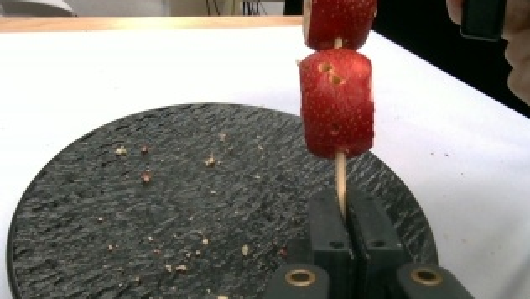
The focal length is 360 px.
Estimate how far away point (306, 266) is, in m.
0.07
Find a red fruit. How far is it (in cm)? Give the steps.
Pixel: (334, 69)
Endpoints: (334, 49), (338, 150)
Size in the image = √((338 − 334)² + (150 − 49)²) = 101 px
Physical size ≈ 2.6 cm
Distance = focal length × physical size ÷ size in the image = 360 × 2.6 ÷ 101 = 9.3 cm
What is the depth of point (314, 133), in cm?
9.6
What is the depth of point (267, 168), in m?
0.24
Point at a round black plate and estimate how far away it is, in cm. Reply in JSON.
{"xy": [128, 244], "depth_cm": 17.2}
